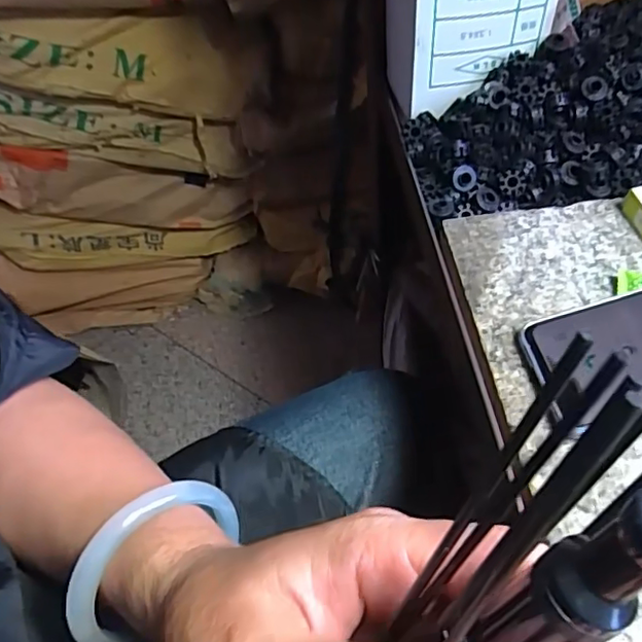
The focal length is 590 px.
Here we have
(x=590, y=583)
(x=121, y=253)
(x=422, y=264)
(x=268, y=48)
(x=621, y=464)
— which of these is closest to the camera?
(x=590, y=583)

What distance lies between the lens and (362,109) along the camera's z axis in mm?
1014

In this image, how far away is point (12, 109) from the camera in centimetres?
108.1

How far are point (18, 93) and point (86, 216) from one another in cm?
26.1

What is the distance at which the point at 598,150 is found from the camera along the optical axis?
1.372ft

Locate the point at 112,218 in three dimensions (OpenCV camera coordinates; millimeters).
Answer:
(-417, -207, 1257)

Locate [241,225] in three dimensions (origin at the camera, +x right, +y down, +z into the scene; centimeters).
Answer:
(-16.7, -20.6, 131.3)

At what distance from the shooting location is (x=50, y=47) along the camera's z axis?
3.170 ft

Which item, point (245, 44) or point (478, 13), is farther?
point (245, 44)

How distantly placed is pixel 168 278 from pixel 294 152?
0.47 m

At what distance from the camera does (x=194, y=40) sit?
37.26 inches

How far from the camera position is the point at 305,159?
1.14 meters

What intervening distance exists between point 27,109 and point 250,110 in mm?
412

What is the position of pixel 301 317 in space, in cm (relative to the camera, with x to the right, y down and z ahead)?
(-4.0, -0.7, 141.2)

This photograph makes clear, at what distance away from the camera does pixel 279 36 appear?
91.3cm

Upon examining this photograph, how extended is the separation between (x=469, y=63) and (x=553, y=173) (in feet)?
0.39

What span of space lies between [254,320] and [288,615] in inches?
50.51

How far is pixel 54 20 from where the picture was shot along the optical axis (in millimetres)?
936

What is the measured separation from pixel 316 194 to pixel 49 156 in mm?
492

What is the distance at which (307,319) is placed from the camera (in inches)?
55.33

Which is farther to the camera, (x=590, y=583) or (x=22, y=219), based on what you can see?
(x=22, y=219)

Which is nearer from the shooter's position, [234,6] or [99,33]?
[234,6]

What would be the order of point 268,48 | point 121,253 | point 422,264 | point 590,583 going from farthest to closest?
point 121,253 > point 268,48 > point 422,264 > point 590,583
